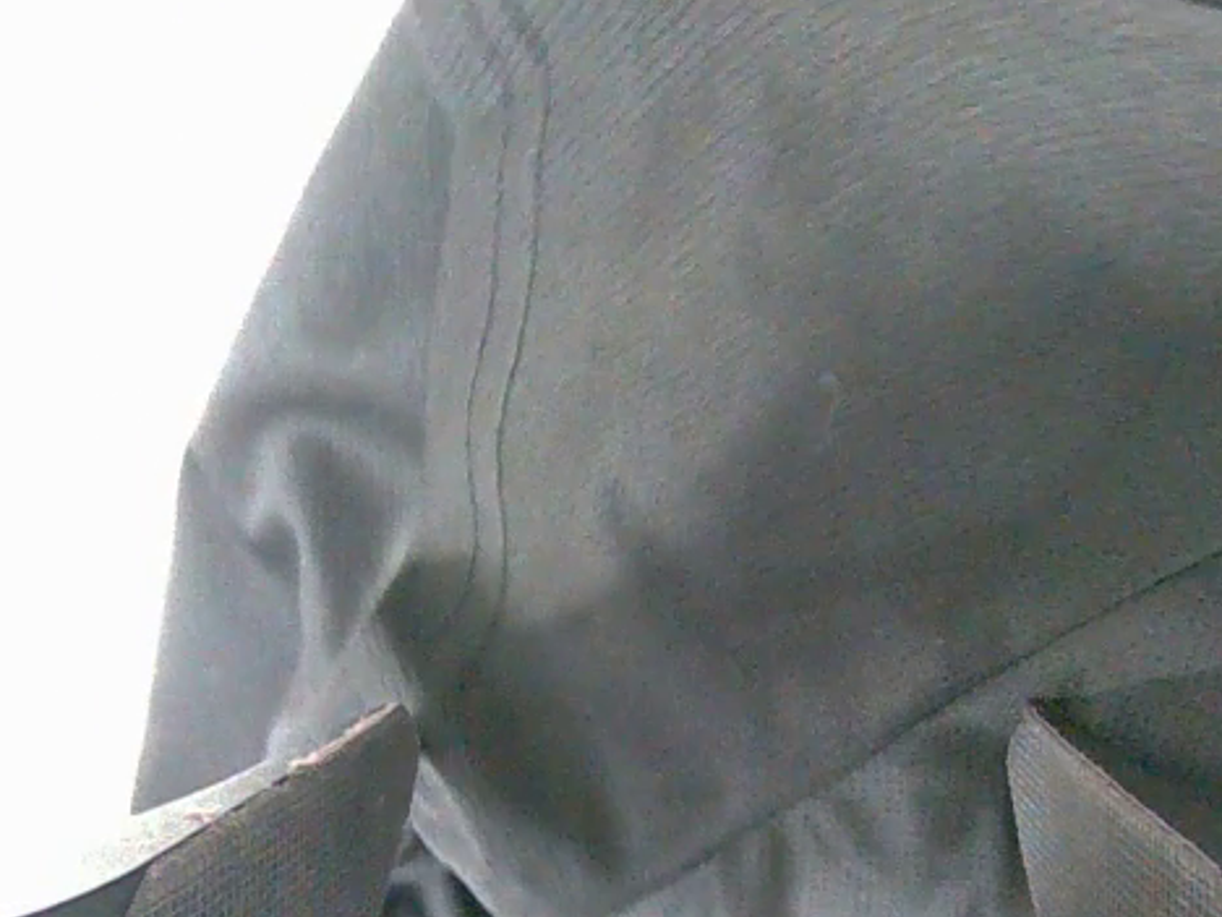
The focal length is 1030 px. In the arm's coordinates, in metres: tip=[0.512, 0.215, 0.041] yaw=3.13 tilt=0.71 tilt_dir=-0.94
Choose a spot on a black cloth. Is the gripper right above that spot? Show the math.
Black cloth: at (763, 385)
Spot straight below the gripper: (719, 724)
Gap right in the image ≈ 0.005 m
Gap up in the image ≈ 0.049 m
Image right, in the arm's axes = (cos(yaw), sin(yaw)) = (cos(3.13), sin(3.13)) = (-1.000, 0.012)
Image up, in the arm's axes = (-sin(yaw), cos(yaw)) = (-0.012, -1.000)
Move = gap right × image right + gap up × image up = 0.005 × (-1.000, 0.012) + 0.049 × (-0.012, -1.000) = (-0.006, -0.049) m
Target = tip + move = (0.512, 0.215) + (-0.006, -0.049) = (0.506, 0.166) m
Distance to move = √((-0.006)² + (-0.049)²) = 0.049 m
Lined up (within 0.02 m)? 0.049 ≥ 0.02, so no
